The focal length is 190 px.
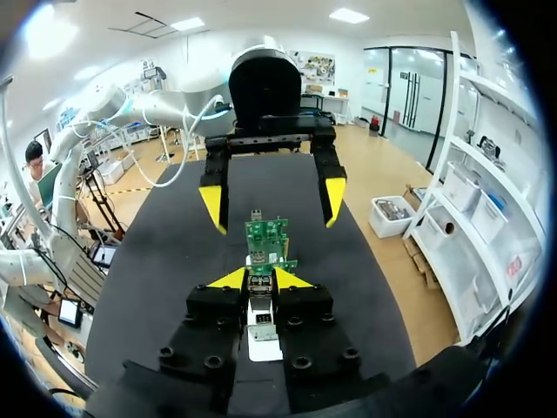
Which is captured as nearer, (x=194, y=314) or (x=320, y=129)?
(x=194, y=314)

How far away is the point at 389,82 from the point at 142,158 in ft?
17.54

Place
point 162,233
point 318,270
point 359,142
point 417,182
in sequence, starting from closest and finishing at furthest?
point 318,270 → point 162,233 → point 417,182 → point 359,142

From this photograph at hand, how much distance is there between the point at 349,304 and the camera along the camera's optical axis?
0.945ft

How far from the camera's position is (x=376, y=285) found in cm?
30.9

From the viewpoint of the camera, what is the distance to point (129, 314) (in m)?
0.26

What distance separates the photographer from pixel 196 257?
395 mm

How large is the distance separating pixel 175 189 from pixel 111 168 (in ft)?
9.06

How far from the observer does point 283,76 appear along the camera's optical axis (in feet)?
0.44

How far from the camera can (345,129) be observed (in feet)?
12.04

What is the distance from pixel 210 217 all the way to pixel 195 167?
0.35 meters

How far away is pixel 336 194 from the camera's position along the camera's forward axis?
0.466 ft

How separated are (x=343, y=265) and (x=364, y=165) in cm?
238.9

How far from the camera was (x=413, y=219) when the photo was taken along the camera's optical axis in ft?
3.82

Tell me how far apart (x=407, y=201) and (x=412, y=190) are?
0.13 m

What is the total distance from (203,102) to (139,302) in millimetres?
424

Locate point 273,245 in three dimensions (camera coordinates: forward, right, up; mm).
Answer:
(304, 10, -69)

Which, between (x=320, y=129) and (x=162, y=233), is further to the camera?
(x=162, y=233)

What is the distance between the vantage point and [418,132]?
99.17 inches

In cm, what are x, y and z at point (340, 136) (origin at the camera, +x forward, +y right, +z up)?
(323.4, 142.2, 132.1)

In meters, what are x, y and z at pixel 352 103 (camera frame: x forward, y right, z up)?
(3.824, 2.138, 2.561)

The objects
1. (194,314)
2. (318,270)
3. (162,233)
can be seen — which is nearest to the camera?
(194,314)

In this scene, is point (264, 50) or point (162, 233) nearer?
point (264, 50)
